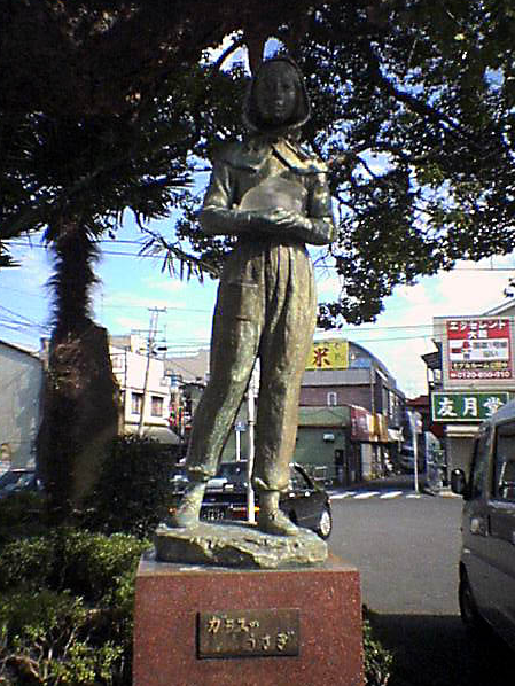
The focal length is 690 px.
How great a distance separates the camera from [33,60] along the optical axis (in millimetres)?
5794

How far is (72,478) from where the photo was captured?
8.02m

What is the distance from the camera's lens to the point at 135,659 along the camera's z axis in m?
2.73

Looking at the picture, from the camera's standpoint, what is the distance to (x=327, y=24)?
8.08 meters

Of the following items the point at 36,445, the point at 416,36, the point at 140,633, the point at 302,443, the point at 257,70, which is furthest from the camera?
the point at 302,443

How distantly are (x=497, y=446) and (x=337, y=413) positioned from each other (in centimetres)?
2663

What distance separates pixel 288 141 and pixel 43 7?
3385mm

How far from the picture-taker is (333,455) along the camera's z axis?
3194 cm

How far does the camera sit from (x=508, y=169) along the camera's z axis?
7.71 m

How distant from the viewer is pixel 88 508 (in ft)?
25.8

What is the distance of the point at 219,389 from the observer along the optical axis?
3396 mm

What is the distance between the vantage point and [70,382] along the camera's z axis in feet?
27.5

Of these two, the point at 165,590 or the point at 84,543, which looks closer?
the point at 165,590

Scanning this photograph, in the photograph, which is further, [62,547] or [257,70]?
[62,547]

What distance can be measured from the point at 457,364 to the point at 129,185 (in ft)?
58.1

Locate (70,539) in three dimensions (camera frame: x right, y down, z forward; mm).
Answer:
(-1640, 1725, 6082)

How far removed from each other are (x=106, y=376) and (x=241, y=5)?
4594mm

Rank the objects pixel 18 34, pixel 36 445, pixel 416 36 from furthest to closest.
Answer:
1. pixel 36 445
2. pixel 416 36
3. pixel 18 34

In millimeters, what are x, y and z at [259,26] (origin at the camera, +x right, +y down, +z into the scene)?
(22, -2976, 6461)

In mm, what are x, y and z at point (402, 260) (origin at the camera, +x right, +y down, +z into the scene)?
(1683, -956, 8023)

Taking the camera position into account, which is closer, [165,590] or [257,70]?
[165,590]

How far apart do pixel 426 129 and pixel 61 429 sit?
578 centimetres

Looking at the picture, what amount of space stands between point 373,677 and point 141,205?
6.06m
